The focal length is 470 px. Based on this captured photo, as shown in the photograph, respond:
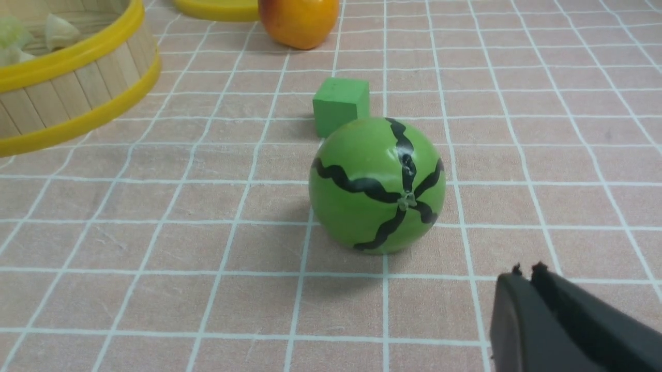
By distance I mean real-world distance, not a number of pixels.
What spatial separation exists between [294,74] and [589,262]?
295mm

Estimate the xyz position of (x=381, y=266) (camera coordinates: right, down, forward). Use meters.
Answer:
(0.023, 0.041, 0.268)

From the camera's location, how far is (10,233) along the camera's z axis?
30.5cm

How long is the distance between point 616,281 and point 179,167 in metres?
0.290

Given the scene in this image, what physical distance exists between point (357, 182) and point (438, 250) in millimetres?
80

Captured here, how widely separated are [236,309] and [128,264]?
78mm

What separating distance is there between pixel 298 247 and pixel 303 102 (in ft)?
0.539

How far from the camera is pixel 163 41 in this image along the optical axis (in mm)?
507

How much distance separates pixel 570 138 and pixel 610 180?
4.8 cm

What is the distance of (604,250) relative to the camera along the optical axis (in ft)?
0.881

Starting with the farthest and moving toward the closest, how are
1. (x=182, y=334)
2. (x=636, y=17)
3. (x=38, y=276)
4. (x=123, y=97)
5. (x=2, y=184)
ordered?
(x=636, y=17)
(x=123, y=97)
(x=2, y=184)
(x=38, y=276)
(x=182, y=334)

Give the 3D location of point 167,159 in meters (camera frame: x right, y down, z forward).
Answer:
(-0.130, -0.026, 0.353)

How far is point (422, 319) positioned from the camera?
9.54 inches

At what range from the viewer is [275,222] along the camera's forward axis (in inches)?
11.77

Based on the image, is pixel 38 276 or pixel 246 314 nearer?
pixel 246 314

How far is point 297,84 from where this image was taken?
425 millimetres

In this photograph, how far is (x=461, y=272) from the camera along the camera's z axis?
26.3 centimetres

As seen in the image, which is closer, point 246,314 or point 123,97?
point 246,314

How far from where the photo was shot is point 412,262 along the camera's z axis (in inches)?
10.62

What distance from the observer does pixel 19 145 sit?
36.3 cm

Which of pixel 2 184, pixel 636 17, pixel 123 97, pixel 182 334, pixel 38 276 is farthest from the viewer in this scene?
pixel 636 17

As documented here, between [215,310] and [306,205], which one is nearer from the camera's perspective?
[215,310]

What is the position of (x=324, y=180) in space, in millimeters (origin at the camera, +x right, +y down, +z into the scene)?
(-8, -7, 237)
